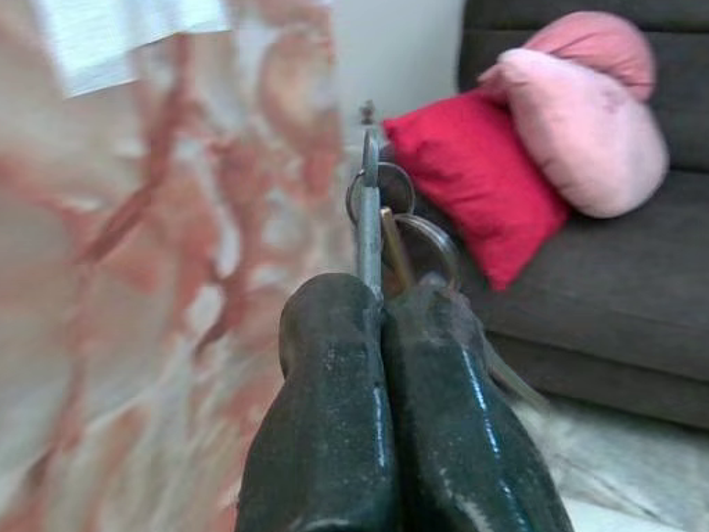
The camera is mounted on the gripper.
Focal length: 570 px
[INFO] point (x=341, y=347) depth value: 7.1 centimeters
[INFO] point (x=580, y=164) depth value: 92.5 centimeters
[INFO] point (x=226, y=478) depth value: 31.1 centimeters
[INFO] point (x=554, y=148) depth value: 94.1 centimeters
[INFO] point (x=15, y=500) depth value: 19.4 centimeters
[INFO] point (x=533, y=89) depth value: 94.0 centimeters
